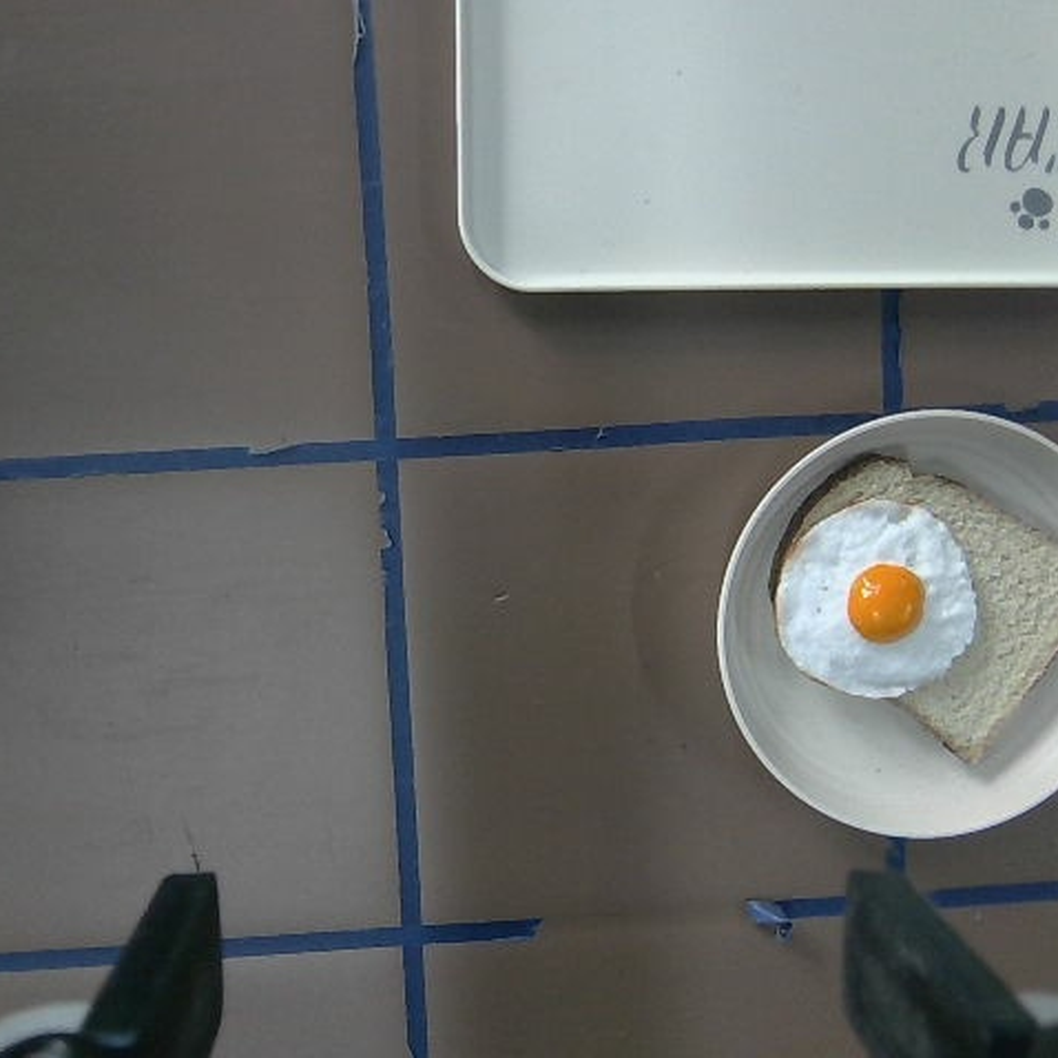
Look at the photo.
If someone looks at a mirrored copy of this photo, which side, right or left, should they search for the plate at (848,753)?
[1] left [2] right
[1] left

Is the fried egg at (873,605) neither right of the centre nor in the exact middle of the photo?
[1] yes [2] no
[2] no

With the plate at (848,753) in the right hand and the fried egg at (873,605) in the left, each pinched across its width, which hand has the smaller gap between its fingers, right arm or left arm?
[1] right arm [2] left arm
[2] left arm

